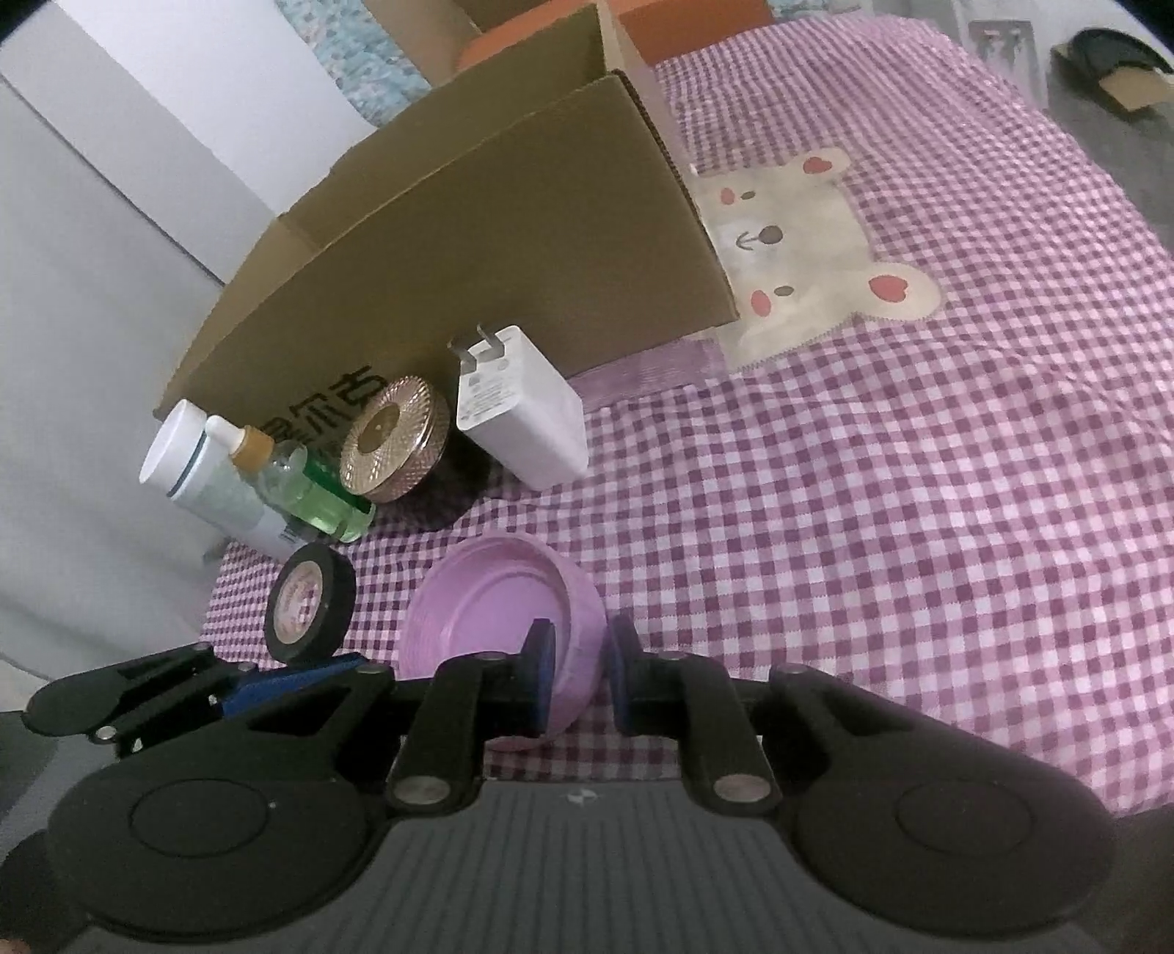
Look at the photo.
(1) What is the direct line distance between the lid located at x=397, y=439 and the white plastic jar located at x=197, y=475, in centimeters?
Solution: The distance is about 11.5 centimeters.
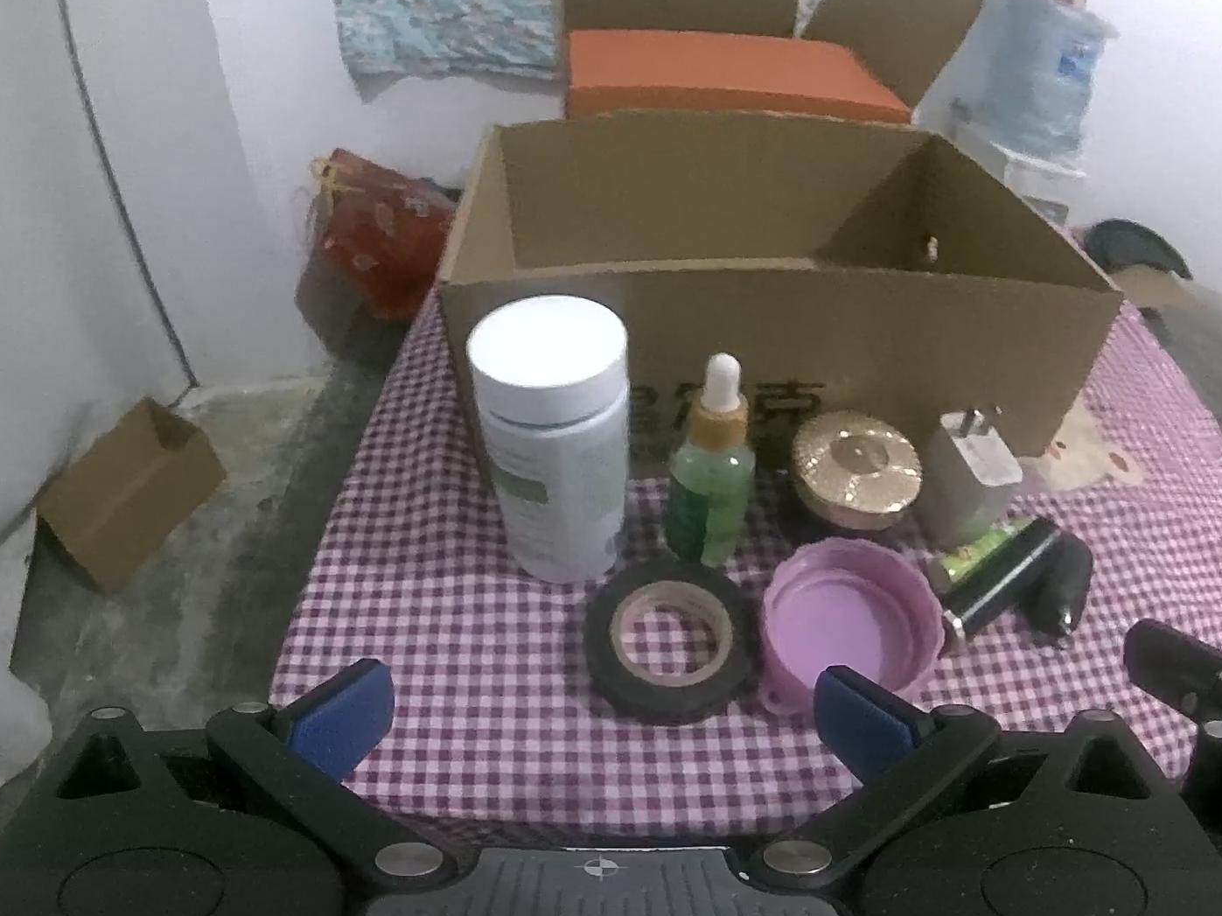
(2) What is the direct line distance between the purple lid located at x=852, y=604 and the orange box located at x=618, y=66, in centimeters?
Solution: The distance is about 66.2 centimeters.
